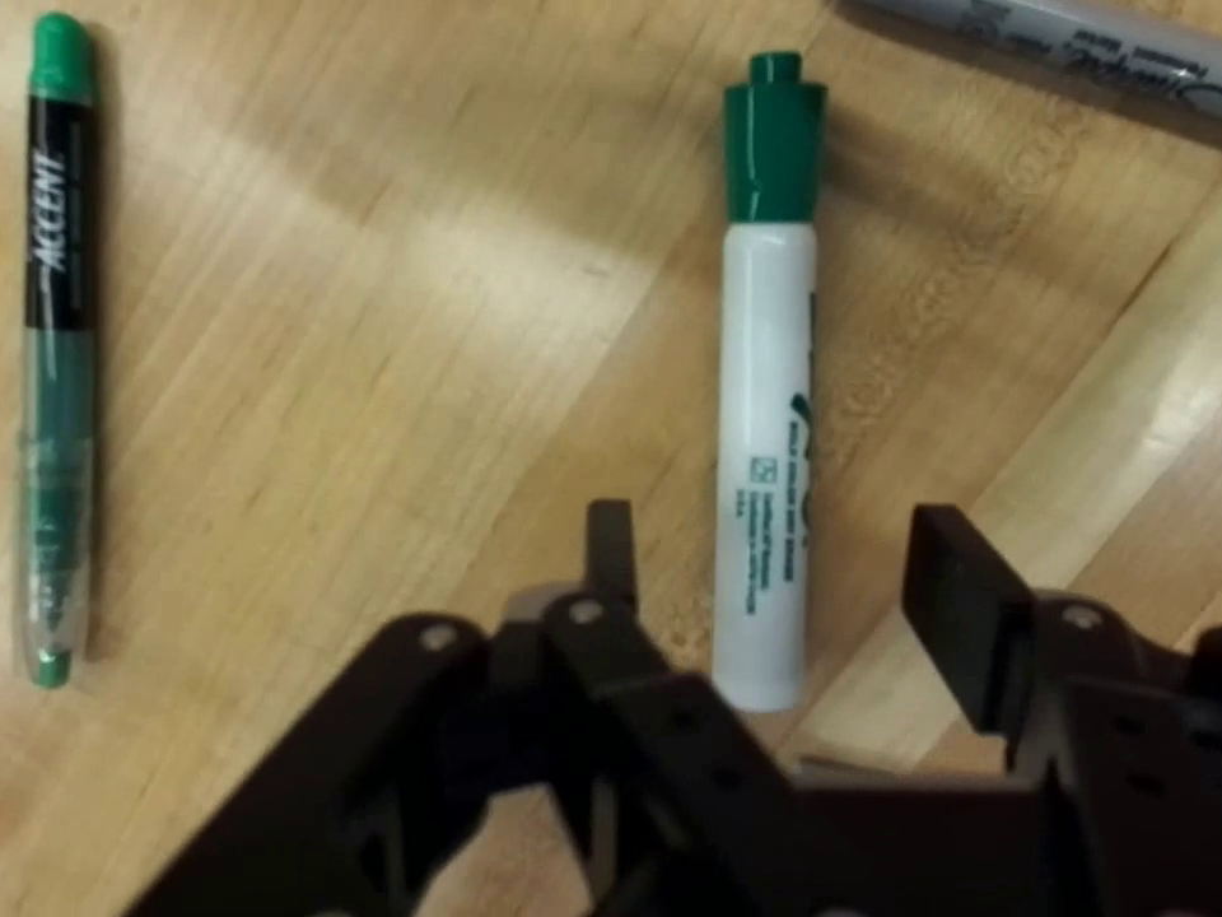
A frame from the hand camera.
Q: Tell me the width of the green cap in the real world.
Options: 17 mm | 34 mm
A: 17 mm
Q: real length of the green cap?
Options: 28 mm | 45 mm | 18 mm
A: 28 mm
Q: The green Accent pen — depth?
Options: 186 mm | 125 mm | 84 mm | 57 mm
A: 186 mm
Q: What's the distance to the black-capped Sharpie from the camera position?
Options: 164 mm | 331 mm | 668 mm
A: 164 mm
